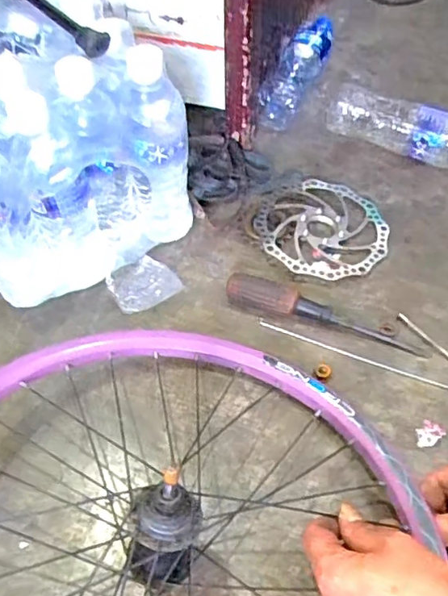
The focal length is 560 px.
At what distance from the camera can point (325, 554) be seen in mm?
367

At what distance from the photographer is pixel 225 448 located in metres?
0.512

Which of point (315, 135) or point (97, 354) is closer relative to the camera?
point (97, 354)

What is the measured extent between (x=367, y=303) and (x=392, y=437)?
15.3cm

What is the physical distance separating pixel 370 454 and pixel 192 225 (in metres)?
0.336

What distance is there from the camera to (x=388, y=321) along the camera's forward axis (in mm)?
591

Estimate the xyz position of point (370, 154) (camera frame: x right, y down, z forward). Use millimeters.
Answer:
(192, -188, 755)

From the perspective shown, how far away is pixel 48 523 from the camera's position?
0.470 metres

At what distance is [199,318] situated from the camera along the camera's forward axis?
1.958 feet

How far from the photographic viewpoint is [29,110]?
47.0 centimetres

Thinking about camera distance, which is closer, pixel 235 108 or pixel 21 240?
pixel 21 240

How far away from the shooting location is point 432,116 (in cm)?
70.2

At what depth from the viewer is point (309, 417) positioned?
1.724ft

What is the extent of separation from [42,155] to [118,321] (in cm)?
19.2

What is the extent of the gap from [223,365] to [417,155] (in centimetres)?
38.7

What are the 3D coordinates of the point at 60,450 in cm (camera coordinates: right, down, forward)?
(-15.5, 14.5, 51.1)

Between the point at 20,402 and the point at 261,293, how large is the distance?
26.5 centimetres

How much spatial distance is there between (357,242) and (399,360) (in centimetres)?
15.5

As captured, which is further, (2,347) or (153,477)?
(2,347)

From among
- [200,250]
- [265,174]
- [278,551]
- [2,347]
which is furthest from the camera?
[265,174]

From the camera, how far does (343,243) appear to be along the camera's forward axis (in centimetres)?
64.9

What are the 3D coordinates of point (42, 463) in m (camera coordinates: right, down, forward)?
(-0.169, 0.154, 0.499)

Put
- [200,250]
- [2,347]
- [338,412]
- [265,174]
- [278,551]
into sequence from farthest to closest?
[265,174] > [200,250] > [2,347] > [338,412] > [278,551]
